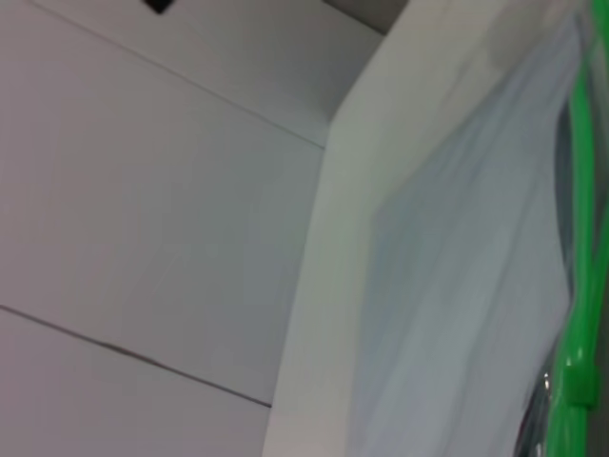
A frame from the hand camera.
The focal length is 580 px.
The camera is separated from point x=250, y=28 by 0.837 m.
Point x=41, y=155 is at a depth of 0.620 m.
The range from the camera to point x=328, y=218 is 0.664 m.
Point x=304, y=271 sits 0.677 m from the camera.
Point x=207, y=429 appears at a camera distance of 0.564 m.
